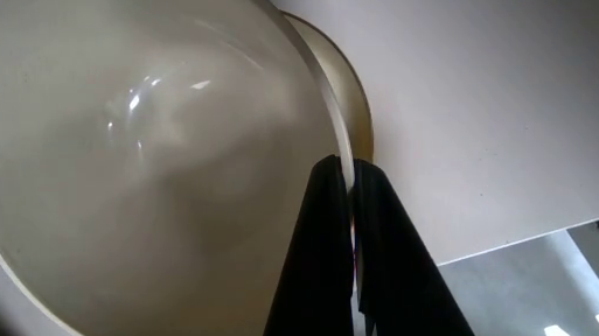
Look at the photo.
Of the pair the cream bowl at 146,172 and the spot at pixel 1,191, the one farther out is the cream bowl at 146,172.
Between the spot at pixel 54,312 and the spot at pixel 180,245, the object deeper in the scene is the spot at pixel 180,245.
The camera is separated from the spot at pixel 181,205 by 0.193 metres.
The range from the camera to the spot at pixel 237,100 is 0.183 metres.
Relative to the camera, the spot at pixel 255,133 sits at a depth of 0.184 metres.
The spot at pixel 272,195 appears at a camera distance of 0.184 metres.
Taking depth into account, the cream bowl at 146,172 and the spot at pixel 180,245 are 0.040 metres apart.
